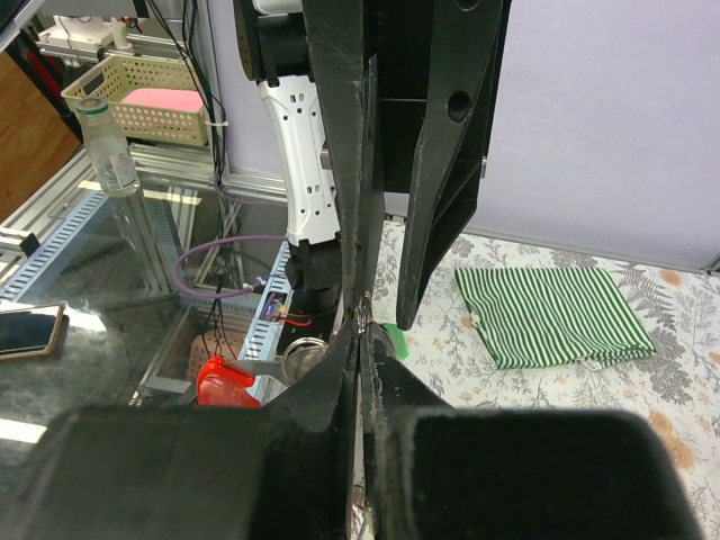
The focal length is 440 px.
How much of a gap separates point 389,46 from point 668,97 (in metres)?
0.72

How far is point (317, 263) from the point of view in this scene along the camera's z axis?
0.56 m

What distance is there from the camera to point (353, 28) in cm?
14.1

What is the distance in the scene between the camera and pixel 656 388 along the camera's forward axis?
644 millimetres

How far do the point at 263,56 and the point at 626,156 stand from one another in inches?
24.84

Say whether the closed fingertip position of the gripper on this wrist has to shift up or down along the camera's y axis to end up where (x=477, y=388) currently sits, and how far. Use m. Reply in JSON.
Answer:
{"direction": "down", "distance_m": 0.140}

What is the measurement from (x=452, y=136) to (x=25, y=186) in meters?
2.33

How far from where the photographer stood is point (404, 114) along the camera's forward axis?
0.578ft

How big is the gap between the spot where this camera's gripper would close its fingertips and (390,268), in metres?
0.61

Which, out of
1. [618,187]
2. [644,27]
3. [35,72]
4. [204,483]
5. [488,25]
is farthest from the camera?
[35,72]

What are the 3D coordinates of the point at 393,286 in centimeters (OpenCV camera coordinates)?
(4.8, 1.9, 72.6)

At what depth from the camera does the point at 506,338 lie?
665 mm

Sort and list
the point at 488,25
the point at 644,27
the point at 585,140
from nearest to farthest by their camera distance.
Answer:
the point at 488,25, the point at 644,27, the point at 585,140

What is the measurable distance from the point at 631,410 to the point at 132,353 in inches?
27.47

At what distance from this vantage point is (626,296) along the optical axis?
76.8 centimetres

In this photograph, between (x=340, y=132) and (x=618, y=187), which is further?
(x=618, y=187)

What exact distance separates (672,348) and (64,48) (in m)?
1.52

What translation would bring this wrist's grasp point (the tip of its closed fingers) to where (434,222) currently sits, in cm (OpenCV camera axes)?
(2.8, -3.9, 2.4)

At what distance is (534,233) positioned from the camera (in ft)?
2.95

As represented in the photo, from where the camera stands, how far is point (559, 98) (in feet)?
2.30

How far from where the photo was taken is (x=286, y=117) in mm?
500

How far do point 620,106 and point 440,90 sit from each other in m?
0.70

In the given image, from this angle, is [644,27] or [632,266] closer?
[644,27]

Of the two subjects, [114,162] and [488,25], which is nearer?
[488,25]

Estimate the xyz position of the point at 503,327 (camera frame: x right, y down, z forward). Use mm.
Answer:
(215, 82, 678)

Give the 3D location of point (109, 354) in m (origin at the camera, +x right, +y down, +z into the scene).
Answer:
(-0.342, 0.107, 0.587)

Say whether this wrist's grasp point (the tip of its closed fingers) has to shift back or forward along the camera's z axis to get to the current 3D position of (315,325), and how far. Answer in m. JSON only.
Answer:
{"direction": "forward", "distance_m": 0.496}
